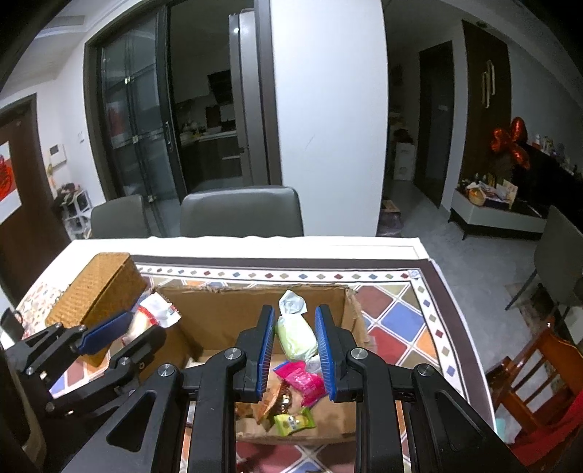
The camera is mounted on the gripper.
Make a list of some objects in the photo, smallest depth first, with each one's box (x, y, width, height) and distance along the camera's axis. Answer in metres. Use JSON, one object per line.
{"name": "pink candy wrapper", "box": [273, 361, 53, 47], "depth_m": 0.235}
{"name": "cardboard box", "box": [143, 285, 229, 159], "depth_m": 0.261}
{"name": "gray chair", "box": [180, 186, 124, 52], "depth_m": 0.598}
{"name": "gray chair", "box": [91, 194, 61, 45], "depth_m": 0.704}

